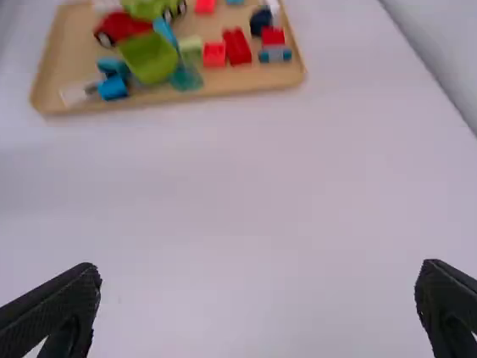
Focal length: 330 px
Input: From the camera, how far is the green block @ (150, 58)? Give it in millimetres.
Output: About 469 mm
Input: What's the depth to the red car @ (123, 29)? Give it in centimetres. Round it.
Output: About 50 cm
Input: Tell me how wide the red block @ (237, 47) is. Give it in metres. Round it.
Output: About 0.03 m
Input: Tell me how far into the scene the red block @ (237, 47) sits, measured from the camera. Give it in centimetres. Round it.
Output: About 48 cm
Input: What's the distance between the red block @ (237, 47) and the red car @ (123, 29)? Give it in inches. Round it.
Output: About 7 in
